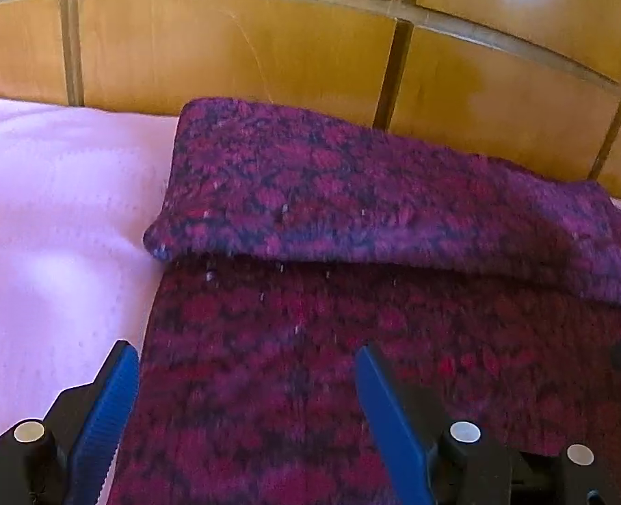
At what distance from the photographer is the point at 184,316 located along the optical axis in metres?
0.21

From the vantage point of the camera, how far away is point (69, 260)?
0.24m

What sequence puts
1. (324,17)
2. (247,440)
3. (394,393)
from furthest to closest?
(324,17)
(247,440)
(394,393)

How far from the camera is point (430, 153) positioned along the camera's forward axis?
317 mm

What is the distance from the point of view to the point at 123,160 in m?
0.34

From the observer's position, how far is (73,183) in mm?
299

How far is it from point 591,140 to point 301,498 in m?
0.64

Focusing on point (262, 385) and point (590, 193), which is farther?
point (590, 193)

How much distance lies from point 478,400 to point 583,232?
168 millimetres

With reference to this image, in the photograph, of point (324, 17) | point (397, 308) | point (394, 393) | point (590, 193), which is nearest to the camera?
point (394, 393)

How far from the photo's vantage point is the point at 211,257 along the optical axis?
240mm

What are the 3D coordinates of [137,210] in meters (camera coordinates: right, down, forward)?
(-0.123, -0.030, 0.284)

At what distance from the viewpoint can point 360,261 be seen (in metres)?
0.25

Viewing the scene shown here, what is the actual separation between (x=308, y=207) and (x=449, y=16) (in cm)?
34.5

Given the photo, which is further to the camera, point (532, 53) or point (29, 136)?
point (532, 53)

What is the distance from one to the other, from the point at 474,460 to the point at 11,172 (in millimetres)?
378

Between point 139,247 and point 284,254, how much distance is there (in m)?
0.10

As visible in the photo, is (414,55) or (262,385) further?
(414,55)

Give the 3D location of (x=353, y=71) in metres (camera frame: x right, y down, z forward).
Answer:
(0.056, -0.214, 0.474)

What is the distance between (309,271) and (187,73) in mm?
346

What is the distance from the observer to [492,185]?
0.976 ft

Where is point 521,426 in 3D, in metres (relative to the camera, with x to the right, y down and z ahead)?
(0.114, 0.090, 0.190)

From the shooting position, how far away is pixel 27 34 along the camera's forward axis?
0.39m
